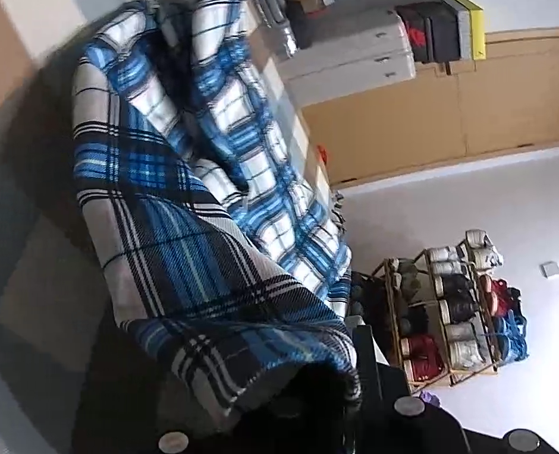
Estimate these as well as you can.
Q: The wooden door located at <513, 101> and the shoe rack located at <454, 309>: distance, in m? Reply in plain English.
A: The straight-line distance between the wooden door located at <513, 101> and the shoe rack located at <454, 309> is 1.41 m.
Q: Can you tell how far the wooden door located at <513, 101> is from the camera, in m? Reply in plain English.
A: The distance from the camera to the wooden door located at <513, 101> is 1.85 m.
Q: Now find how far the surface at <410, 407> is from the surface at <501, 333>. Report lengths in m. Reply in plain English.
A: The distance of the surface at <501, 333> from the surface at <410, 407> is about 1.61 m.
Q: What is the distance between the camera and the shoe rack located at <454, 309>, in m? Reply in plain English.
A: The shoe rack located at <454, 309> sits 1.44 m from the camera.
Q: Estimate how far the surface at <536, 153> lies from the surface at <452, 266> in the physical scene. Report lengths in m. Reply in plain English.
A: Going straight from the surface at <452, 266> to the surface at <536, 153> covers 1.31 m.
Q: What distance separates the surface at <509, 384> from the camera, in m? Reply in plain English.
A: From the lens, the surface at <509, 384> is about 1.30 m away.
